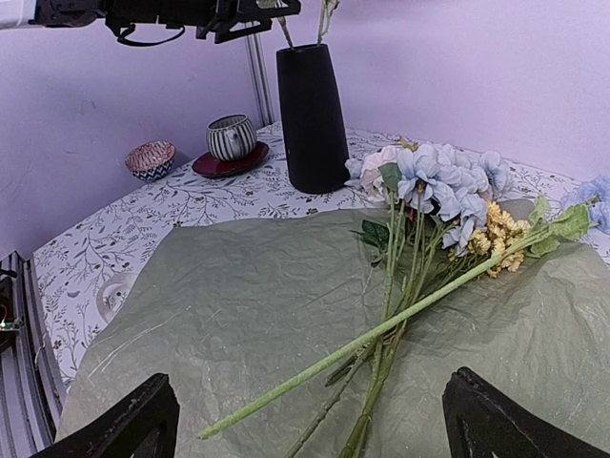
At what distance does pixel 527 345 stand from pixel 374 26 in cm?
60.6

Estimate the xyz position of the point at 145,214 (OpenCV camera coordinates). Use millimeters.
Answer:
(-282, -23, 520)

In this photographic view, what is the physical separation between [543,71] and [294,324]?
53.1cm

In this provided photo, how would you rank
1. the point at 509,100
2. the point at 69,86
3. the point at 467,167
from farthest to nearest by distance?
the point at 69,86 > the point at 509,100 > the point at 467,167

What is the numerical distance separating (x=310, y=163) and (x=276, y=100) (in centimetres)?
47.0

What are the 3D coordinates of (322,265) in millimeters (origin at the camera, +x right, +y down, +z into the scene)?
(18, 41, 348)

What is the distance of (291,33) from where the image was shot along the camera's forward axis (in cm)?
69.2

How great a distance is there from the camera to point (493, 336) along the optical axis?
22.1 cm

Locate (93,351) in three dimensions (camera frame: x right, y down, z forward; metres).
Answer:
(-0.204, 0.119, 0.249)

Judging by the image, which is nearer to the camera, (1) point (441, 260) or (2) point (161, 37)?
(1) point (441, 260)

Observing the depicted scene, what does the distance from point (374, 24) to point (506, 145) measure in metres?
0.35

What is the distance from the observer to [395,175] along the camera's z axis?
0.35 m

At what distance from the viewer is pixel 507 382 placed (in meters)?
0.19

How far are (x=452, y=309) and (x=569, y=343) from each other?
117 mm

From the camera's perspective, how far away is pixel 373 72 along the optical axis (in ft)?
2.02

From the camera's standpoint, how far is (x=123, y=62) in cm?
55.9

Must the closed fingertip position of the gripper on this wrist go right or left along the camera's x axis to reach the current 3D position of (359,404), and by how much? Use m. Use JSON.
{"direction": "right", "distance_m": 0.038}

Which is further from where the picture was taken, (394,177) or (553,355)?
(394,177)

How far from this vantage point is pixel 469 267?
0.918 feet

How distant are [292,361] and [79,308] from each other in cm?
29.1

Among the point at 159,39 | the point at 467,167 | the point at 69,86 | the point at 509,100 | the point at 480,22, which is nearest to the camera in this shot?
the point at 467,167

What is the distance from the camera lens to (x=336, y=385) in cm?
23.2

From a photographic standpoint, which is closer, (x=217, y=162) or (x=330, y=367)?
(x=330, y=367)

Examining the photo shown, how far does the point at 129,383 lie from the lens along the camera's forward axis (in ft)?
0.75

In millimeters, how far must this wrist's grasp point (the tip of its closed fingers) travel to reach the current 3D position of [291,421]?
151

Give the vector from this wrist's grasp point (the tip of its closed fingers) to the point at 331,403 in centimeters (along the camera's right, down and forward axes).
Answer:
(1.6, 7.0, 11.0)

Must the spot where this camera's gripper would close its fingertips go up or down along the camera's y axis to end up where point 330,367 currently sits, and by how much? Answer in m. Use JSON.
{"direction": "down", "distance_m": 0.062}
